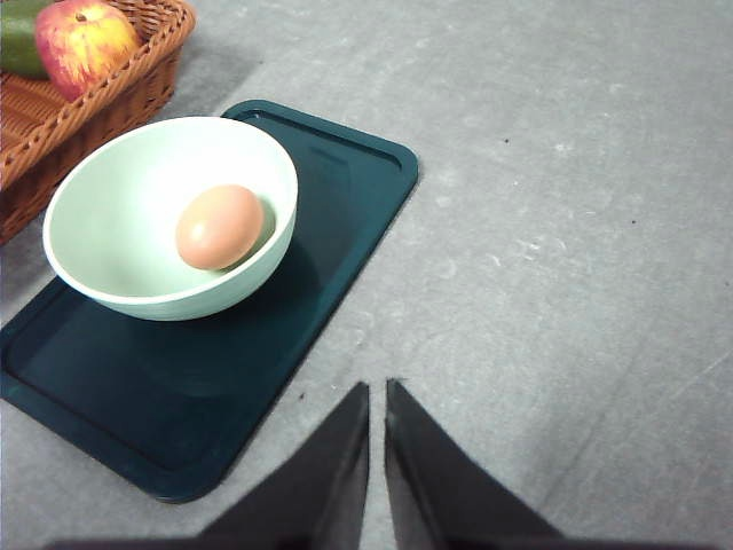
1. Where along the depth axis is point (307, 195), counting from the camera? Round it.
36 centimetres
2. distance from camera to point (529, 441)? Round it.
26 centimetres
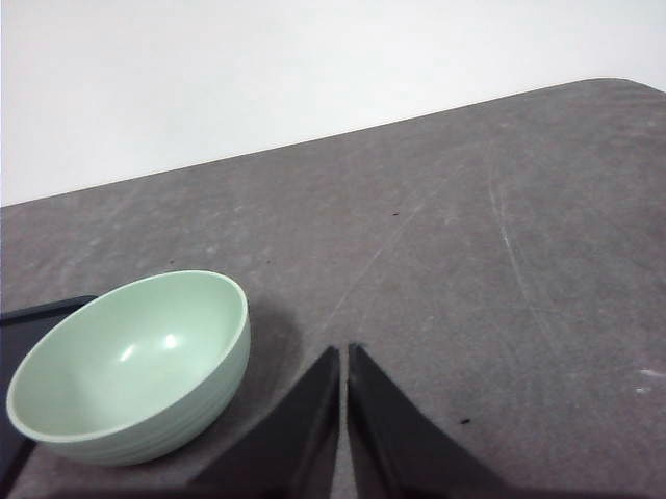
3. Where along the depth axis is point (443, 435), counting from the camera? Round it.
8 centimetres
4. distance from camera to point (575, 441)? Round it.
23 centimetres
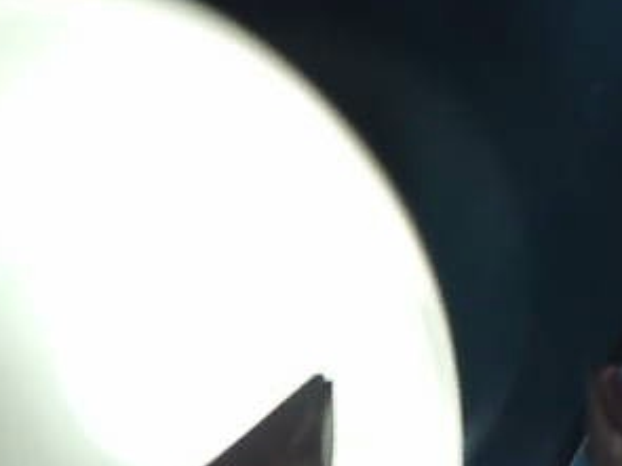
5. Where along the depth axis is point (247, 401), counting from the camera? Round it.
20 centimetres
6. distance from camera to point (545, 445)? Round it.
19 centimetres
